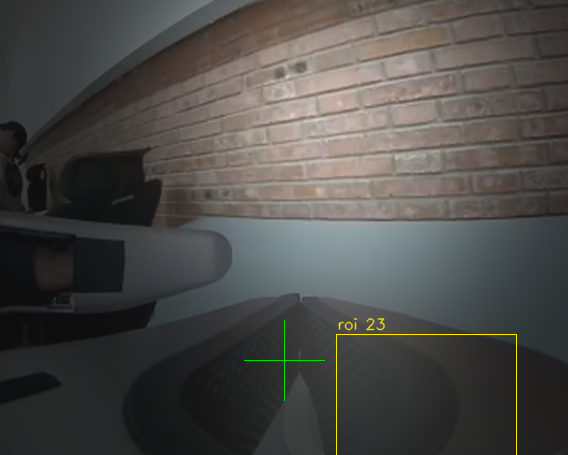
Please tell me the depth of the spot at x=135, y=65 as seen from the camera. About 37.0 inches.
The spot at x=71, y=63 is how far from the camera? About 44.0 inches.
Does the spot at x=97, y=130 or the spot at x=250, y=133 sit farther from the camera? The spot at x=97, y=130.
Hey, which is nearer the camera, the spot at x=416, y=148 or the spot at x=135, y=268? The spot at x=135, y=268.
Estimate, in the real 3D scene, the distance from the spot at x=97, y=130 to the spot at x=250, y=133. About 46.6 inches.
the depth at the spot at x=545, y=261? About 13.6 inches.
